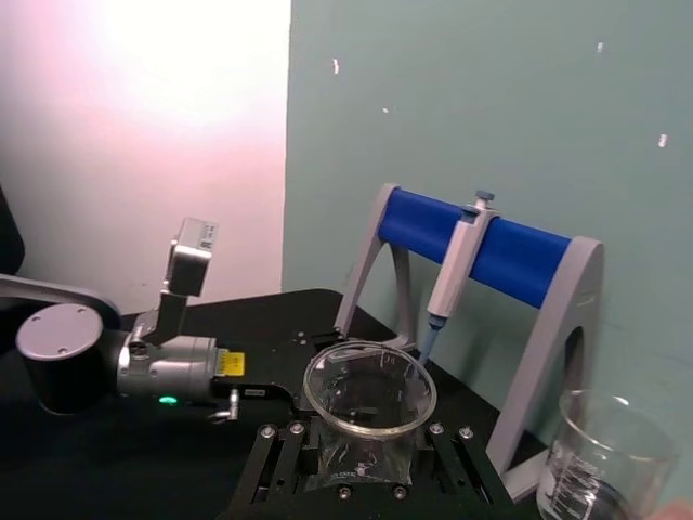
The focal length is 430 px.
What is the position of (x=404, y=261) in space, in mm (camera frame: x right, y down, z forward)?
(90, 2, 635)

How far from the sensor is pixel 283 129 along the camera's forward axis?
1.057 m

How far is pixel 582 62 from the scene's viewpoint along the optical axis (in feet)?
1.432

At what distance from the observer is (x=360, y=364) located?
0.568ft

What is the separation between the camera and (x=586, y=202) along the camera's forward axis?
44.8 cm

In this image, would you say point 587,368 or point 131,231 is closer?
point 587,368

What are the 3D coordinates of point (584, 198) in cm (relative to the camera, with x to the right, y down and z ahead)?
(25.5, -6.5, 45.0)

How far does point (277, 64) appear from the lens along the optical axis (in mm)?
1001

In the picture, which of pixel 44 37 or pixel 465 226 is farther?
pixel 44 37

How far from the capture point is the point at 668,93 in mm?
375

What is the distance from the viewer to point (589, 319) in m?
0.393

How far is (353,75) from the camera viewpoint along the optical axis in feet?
2.607

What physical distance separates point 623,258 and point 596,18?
240 millimetres

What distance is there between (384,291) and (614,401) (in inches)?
16.61

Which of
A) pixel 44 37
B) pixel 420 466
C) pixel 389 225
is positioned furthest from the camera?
pixel 44 37

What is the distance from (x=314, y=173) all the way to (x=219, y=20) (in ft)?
1.257

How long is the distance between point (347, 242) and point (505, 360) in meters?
0.413

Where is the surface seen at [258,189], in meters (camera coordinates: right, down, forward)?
(-0.215, -0.180, 1.075)

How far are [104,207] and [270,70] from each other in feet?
1.589

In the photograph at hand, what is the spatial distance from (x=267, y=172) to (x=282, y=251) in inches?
8.66

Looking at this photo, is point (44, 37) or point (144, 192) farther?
point (144, 192)

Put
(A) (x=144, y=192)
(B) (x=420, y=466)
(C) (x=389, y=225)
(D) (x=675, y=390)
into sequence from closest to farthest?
(B) (x=420, y=466) < (D) (x=675, y=390) < (C) (x=389, y=225) < (A) (x=144, y=192)

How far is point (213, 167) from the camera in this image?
1004 mm
